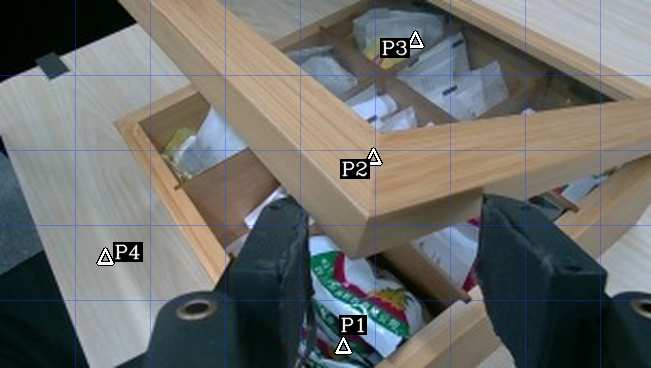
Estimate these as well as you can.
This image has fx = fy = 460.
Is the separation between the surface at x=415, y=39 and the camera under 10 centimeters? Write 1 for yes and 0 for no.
0
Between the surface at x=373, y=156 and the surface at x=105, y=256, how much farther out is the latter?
22.2 centimeters
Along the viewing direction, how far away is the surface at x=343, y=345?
18.1 centimeters
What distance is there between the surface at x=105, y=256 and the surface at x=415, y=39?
25.6 centimeters
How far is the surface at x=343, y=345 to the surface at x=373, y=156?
10.9 centimeters
